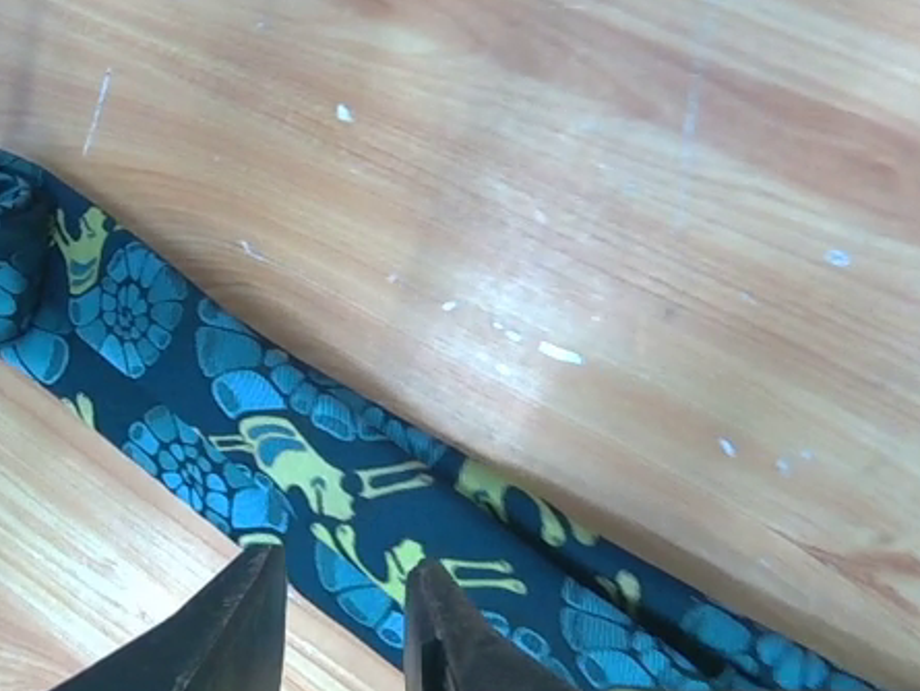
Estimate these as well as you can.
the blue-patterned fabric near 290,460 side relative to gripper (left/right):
left
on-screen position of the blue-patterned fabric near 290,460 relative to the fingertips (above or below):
above
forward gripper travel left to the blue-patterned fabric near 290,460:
0.053 meters
